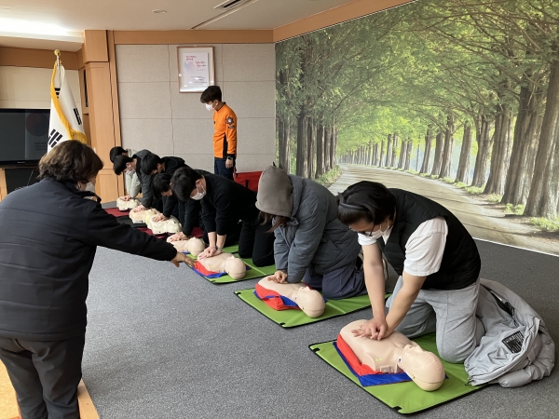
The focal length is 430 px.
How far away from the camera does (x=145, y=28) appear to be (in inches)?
261

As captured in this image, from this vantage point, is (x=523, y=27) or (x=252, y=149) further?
(x=252, y=149)

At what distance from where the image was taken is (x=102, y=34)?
6.59 meters

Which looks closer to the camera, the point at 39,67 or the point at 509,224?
the point at 509,224

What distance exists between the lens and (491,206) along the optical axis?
14.3 feet

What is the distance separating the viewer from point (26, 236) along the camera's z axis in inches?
61.1

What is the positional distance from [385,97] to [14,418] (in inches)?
191

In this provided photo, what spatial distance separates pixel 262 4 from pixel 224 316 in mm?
4243

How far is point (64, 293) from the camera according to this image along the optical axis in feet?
5.27

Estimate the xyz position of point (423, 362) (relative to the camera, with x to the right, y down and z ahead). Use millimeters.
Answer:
(628, 668, 1883)

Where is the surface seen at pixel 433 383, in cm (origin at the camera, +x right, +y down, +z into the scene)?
(67, 76, 188)

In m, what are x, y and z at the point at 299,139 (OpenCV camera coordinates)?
(0.32, -1.12, 6.88)

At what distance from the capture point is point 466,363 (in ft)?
6.69

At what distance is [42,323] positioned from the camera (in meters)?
1.56

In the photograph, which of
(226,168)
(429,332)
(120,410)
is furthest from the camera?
(226,168)

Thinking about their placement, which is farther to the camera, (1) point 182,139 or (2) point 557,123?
(1) point 182,139

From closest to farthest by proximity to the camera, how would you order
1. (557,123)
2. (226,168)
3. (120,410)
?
(120,410) → (557,123) → (226,168)

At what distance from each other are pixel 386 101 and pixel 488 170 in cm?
161

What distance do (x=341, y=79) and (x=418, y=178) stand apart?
6.08 feet

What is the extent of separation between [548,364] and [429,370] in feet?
1.91

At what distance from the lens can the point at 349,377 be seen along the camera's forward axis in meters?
2.02

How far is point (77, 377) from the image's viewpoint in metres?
1.72

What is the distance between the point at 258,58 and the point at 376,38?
228 centimetres
